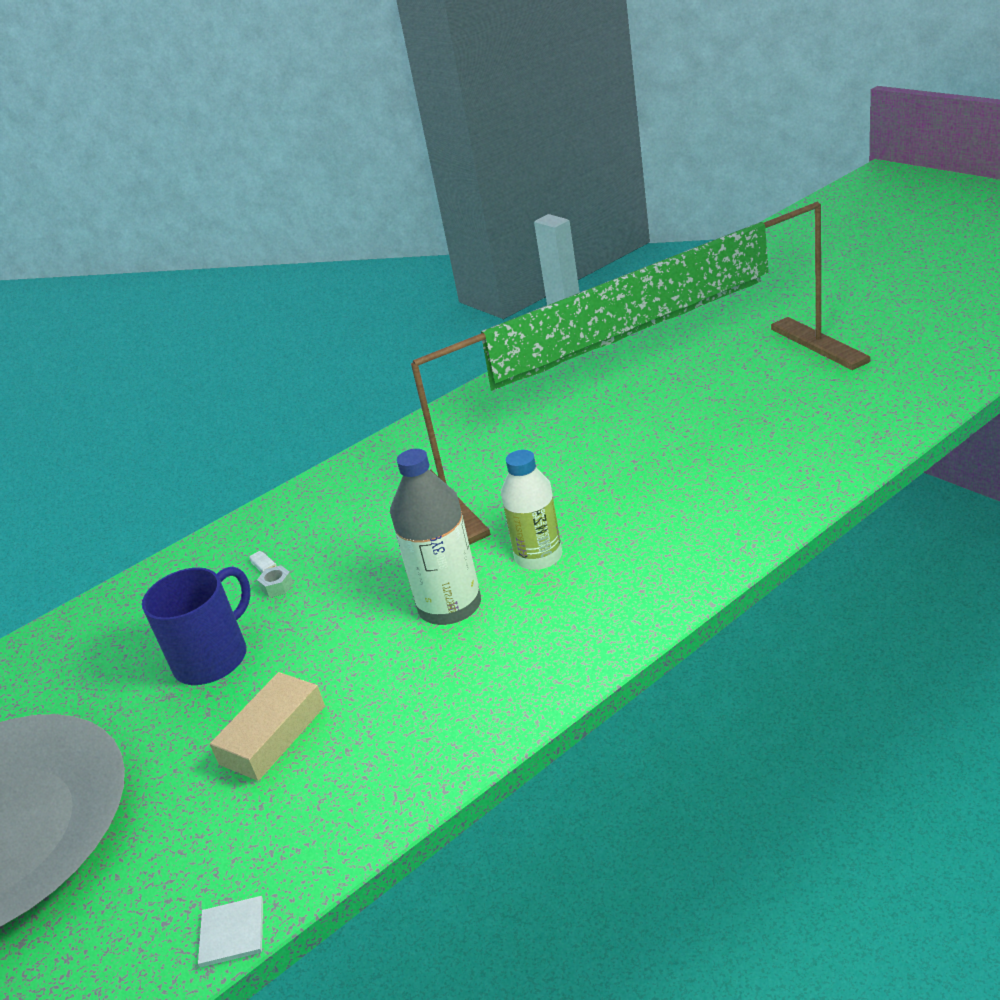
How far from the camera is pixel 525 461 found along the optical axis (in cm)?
114.3

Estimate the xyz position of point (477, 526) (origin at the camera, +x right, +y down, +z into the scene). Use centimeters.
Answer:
(-2.6, 3.0, 126.5)

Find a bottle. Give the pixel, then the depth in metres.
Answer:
[433, 543], 1.093 metres

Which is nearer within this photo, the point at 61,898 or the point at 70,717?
the point at 61,898

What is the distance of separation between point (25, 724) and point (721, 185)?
2.694 metres

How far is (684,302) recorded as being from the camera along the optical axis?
4.380 ft

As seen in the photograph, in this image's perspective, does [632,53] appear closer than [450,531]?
No

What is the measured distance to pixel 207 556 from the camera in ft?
4.359

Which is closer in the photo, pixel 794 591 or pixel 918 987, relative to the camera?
pixel 918 987

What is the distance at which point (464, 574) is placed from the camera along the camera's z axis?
113.1 cm

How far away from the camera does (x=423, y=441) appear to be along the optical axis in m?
1.461

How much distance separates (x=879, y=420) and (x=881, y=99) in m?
0.878

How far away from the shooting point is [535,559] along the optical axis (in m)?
1.194

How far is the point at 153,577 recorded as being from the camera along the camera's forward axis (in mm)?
1312

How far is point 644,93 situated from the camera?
316.8 cm

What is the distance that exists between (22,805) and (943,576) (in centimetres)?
158.2

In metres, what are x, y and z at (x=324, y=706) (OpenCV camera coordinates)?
(-0.171, 0.201, 1.083)

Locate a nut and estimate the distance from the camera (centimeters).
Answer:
(275,581), 123.6 centimeters

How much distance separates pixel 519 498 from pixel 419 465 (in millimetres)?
134
